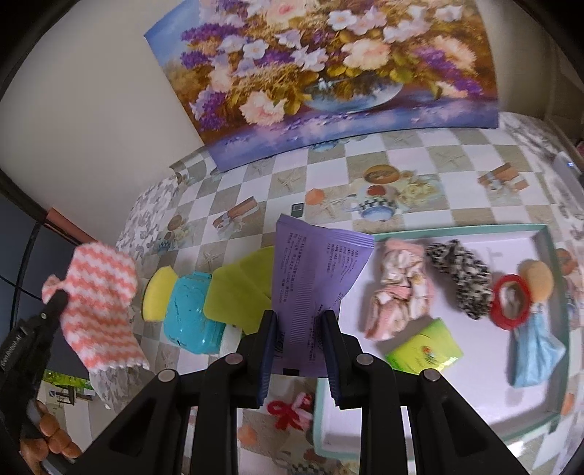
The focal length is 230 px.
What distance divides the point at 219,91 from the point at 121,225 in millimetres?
972

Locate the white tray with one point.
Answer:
[471,392]

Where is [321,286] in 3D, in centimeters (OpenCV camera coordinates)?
(1.3, 1.5, 11.4)

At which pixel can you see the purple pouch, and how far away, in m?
[313,277], 0.113 m

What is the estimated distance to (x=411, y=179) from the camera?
26.8 centimetres

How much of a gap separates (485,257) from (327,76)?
1.123 ft

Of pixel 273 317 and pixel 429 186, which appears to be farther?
pixel 429 186

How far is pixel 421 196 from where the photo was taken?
0.830ft

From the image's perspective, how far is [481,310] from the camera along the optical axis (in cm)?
14.9

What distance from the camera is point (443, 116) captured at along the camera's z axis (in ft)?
0.871

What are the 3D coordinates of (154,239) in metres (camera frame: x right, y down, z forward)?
(-0.346, -0.045, 0.470)

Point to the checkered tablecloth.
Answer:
(420, 153)

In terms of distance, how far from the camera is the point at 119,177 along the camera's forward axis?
60.0cm

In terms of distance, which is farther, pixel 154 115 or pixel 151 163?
pixel 151 163

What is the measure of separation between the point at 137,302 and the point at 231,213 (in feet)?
0.983

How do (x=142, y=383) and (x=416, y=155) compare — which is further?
(x=142, y=383)

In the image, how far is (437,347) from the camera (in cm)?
16.1

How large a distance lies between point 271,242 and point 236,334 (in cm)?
14.9

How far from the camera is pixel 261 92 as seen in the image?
30.7cm

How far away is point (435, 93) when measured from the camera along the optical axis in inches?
9.44
